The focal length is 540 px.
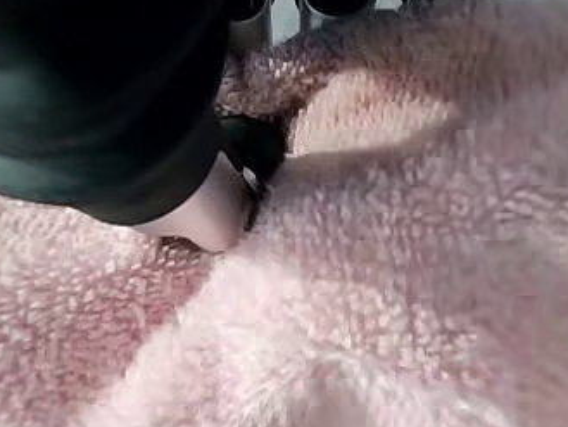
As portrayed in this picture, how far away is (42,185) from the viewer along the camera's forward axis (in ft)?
0.231

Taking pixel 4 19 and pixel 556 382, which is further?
pixel 556 382

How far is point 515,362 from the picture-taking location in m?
0.100

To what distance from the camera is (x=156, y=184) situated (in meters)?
0.077

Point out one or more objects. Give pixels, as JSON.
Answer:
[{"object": "cloth", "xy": [484, 318]}]

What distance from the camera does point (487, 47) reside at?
4.17 inches

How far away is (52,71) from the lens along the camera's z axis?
5.5 centimetres

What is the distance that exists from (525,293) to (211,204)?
0.203 feet

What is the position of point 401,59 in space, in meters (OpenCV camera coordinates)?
(0.022, -0.028, 0.102)

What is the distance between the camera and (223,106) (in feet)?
0.317

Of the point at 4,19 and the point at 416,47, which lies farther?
the point at 416,47

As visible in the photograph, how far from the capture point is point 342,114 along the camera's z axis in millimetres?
99

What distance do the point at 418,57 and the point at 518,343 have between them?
0.184ft

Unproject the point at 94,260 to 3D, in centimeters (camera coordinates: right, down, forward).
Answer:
(-3.1, 0.8, 8.9)

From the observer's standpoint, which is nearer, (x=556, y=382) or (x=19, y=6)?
(x=19, y=6)

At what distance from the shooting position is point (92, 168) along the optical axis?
0.069 meters

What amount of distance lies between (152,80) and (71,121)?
0.036ft
